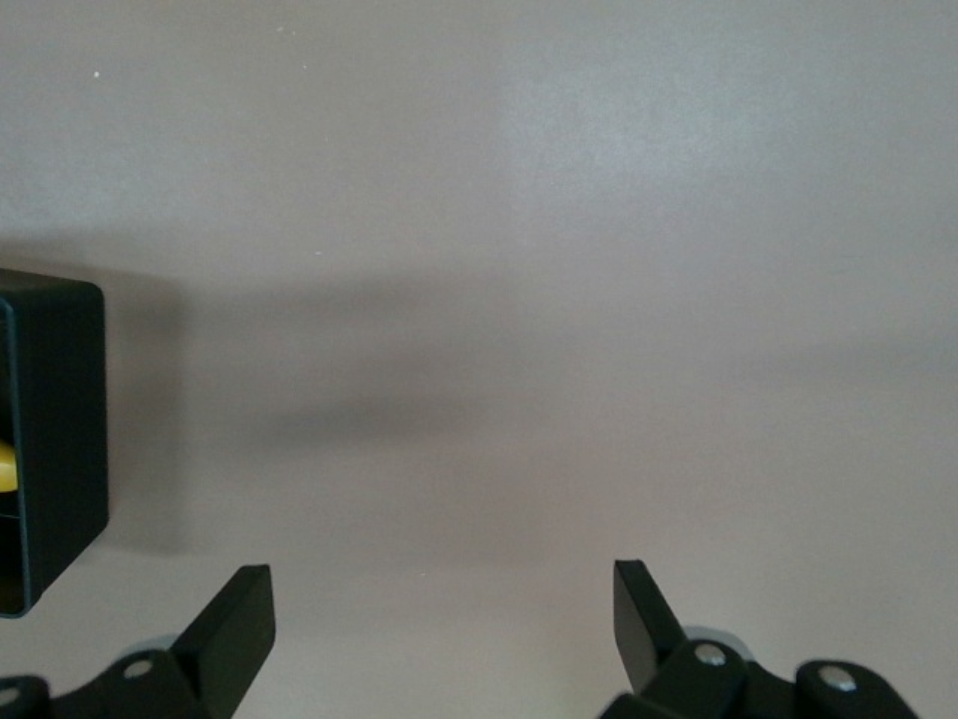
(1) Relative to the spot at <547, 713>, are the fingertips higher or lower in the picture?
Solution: higher
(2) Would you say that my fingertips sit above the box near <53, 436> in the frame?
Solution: no
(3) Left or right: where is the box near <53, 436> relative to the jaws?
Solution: left
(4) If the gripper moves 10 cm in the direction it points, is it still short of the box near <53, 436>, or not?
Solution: yes
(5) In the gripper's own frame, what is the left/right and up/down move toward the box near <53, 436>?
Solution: 29.7 cm left and 2.3 cm down
